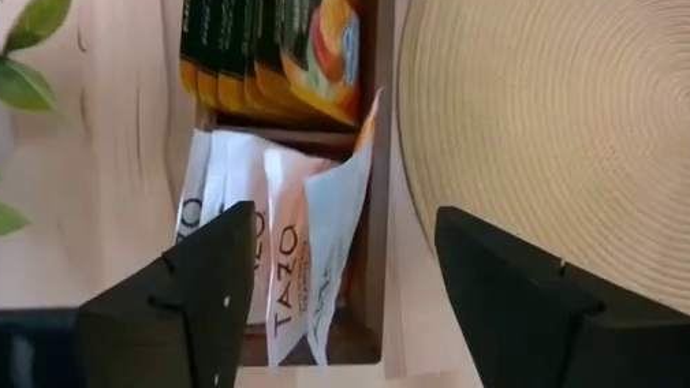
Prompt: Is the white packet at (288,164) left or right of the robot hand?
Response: The white packet at (288,164)? left.

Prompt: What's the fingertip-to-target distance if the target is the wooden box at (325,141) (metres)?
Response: roughly 0.071 m

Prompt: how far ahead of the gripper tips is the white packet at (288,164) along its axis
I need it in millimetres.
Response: 43 mm along the approach axis.

